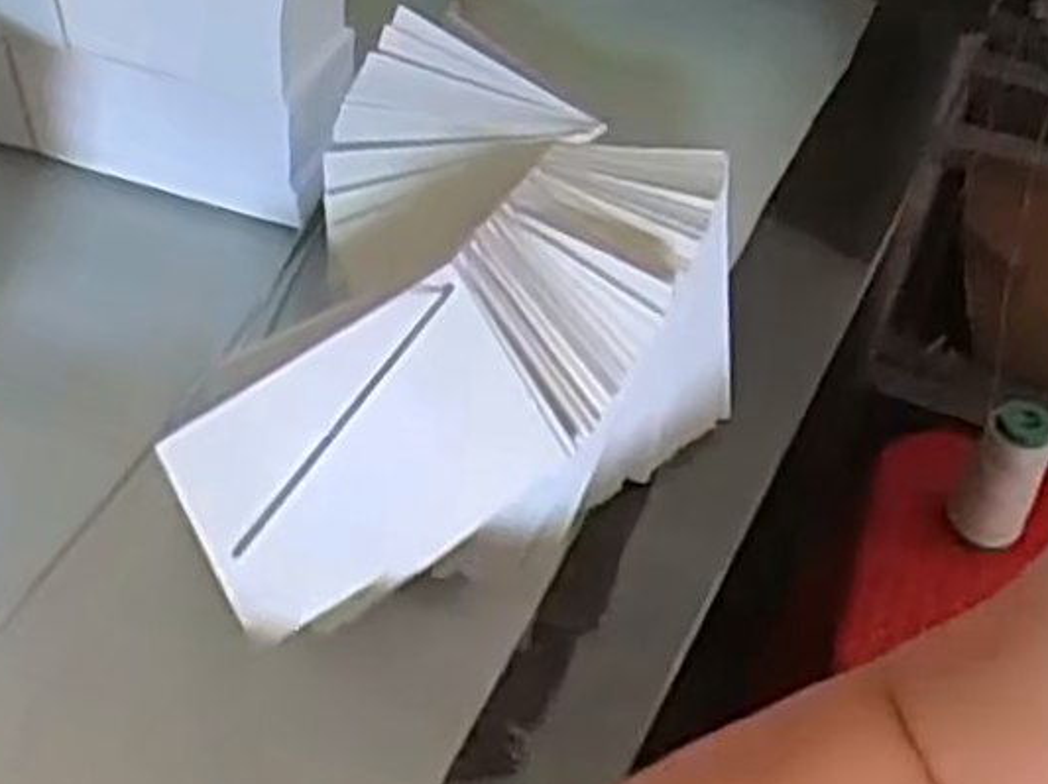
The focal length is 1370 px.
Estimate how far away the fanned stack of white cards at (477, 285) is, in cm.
46.7
